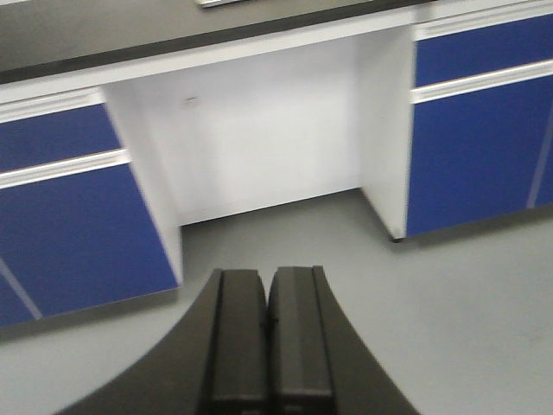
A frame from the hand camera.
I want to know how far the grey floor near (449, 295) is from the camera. 113.2 centimetres
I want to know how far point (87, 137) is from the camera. 89.7 centimetres
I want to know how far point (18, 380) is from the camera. 112.6 centimetres
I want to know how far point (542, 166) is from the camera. 114.0 centimetres
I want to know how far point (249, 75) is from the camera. 122.4 centimetres
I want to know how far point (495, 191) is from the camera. 116.5 centimetres
